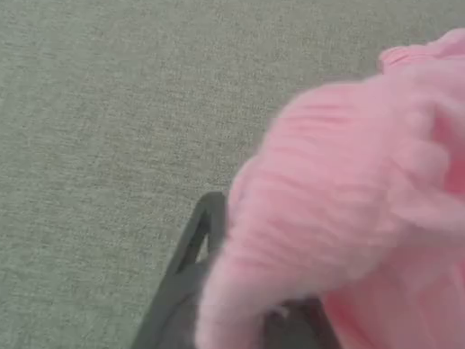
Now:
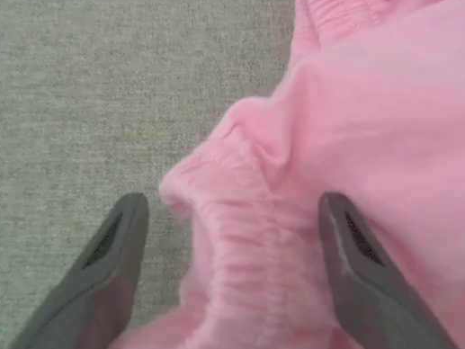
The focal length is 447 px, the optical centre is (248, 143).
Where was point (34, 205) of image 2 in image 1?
[147, 263]
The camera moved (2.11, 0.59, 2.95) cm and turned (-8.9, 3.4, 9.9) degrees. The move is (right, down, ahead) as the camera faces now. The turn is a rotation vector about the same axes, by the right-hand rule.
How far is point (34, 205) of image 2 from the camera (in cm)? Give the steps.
Match in image 1: (147, 263)
Lens distortion: small
With the camera's turn undone = (147, 263) rotated by (8.9, -3.4, -9.9) degrees = (138, 210)
Disparity in x = 138 - 34 = 104 px
Pixels from centre = 138 - 248 = -110 px
Depth = (focal length · move right - pixels from centre · move ahead) / disparity = (447 · 2.11 - (-110) · 2.95) / 104 = (943.17 - (-324.5)) / 104 = 1267.67 / 104 = 12.2 cm
